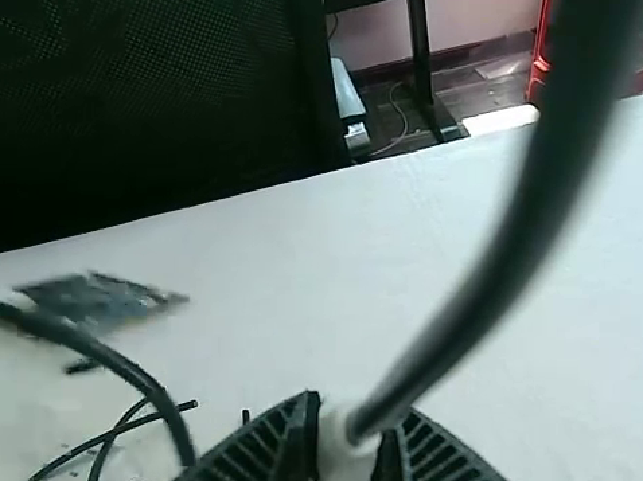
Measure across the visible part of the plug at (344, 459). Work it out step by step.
Physical size ≈ 1.2 cm
Edge pixels: (317, 455), (375, 464)
Size in pixels = √((375 − 317)² + (464 − 455)²) = 59 px
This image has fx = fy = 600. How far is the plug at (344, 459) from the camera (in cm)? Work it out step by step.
Distance from the camera = focal length × physical size ÷ size in pixels = 600 × 1.2 ÷ 59 = 12.2 cm
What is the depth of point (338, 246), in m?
0.41
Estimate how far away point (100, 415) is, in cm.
33.5
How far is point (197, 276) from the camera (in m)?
0.41
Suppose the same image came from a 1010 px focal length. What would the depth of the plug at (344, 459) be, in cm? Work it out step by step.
Distance from the camera = focal length × physical size ÷ size in pixels = 1010 × 1.2 ÷ 59 = 20.5 cm
